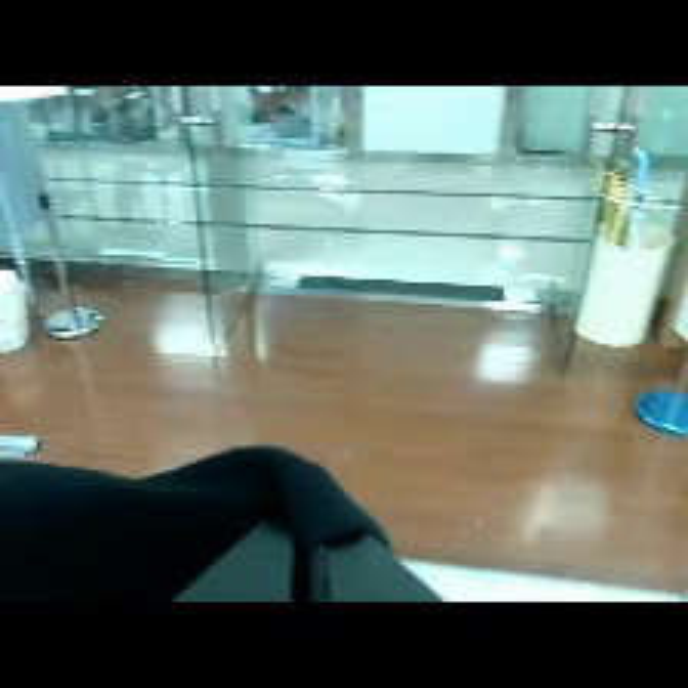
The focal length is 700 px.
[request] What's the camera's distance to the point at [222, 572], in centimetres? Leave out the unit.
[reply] 14.2
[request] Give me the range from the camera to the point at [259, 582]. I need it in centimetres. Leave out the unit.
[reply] 13.8
